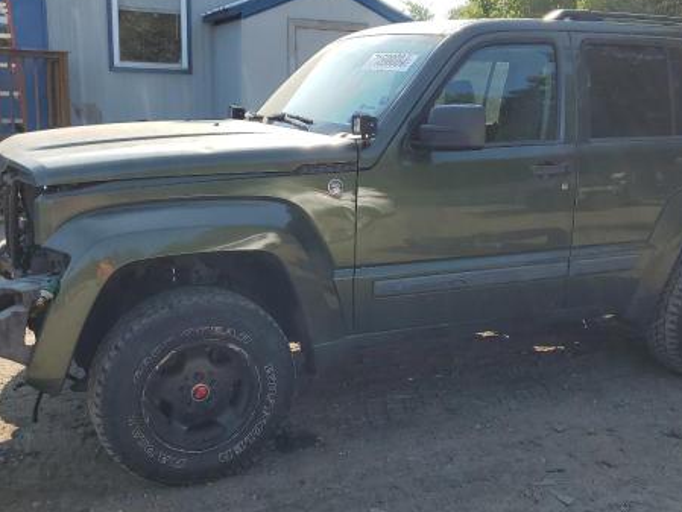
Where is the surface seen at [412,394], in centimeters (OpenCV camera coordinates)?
(41, 79, 448)

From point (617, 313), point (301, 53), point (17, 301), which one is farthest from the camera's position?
point (301, 53)

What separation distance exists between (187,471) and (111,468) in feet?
1.41

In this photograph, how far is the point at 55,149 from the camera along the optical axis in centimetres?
354

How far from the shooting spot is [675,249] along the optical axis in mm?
4513

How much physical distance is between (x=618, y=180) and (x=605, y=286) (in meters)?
0.60

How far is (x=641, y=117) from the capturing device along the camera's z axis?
14.2 ft

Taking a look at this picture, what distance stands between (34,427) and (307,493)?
152cm

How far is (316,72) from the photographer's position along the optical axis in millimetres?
4623

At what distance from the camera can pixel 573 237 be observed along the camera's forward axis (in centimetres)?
417

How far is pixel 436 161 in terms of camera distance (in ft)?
12.3

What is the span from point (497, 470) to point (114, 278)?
6.34 ft

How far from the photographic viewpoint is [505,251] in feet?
13.2

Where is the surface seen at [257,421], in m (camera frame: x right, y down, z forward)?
(-0.37, 0.74, 3.54)

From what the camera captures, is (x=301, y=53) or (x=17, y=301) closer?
(x=17, y=301)

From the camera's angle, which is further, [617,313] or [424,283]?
[617,313]

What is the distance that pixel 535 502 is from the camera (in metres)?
3.35

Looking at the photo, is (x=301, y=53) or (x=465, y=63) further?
(x=301, y=53)

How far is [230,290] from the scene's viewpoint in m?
3.62

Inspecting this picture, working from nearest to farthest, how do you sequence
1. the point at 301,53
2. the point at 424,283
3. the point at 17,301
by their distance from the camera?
the point at 17,301 → the point at 424,283 → the point at 301,53

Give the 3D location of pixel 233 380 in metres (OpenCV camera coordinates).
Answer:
(-0.48, 0.55, 3.50)

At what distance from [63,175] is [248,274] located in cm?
97

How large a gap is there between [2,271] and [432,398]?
2354mm
